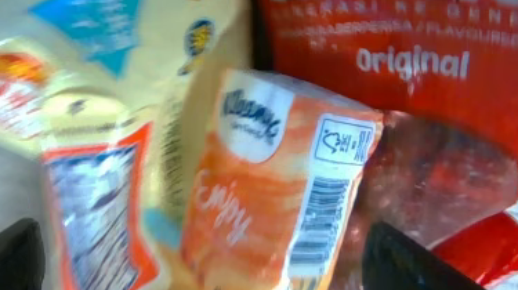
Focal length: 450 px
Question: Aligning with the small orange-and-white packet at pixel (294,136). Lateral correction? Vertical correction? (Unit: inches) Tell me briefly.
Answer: 1.0 inches right and 0.2 inches up.

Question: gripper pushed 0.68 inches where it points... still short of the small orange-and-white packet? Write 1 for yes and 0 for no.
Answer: 1

